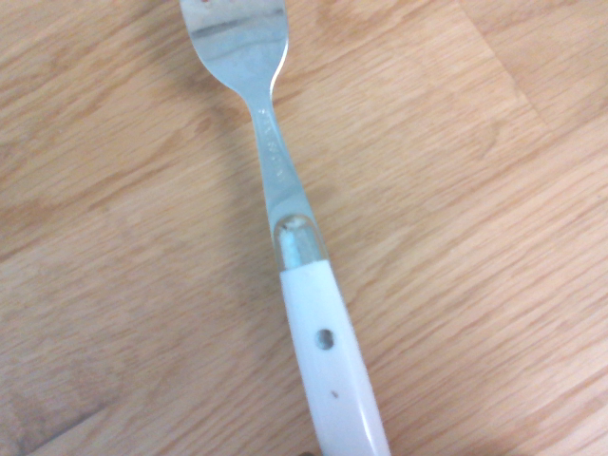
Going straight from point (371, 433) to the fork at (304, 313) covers 3 centimetres.
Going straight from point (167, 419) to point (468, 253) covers 9 centimetres.
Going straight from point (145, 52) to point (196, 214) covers 5 centimetres.
